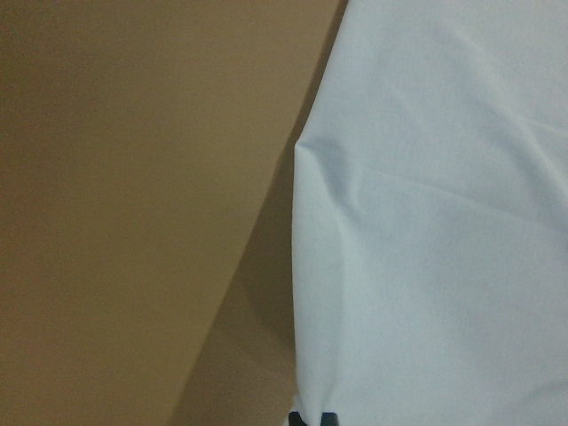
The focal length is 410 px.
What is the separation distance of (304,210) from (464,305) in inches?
3.96

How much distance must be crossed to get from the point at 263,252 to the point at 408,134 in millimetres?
101

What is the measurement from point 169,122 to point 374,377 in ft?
0.540

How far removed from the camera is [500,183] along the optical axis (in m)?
0.227

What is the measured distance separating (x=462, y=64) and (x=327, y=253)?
0.426 ft

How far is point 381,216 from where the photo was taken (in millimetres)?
218

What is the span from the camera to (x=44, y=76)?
0.203 metres

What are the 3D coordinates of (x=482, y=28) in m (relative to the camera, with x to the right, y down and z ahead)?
(0.111, -0.104, 0.230)

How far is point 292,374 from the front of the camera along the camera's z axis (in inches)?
8.28

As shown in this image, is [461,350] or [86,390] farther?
[461,350]

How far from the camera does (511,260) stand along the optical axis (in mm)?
226

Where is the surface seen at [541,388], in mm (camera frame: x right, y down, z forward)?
(141, 95, 225)

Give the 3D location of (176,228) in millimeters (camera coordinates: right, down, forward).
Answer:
(-54, 7, 207)

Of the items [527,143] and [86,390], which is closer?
[86,390]

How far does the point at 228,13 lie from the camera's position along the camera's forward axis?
21.5cm

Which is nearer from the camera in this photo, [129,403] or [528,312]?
[129,403]

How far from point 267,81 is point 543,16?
164 millimetres

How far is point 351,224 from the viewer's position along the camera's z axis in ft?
0.707

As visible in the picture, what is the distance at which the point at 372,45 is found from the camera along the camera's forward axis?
0.730 feet

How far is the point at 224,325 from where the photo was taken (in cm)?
20.8

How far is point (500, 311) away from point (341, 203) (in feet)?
0.347
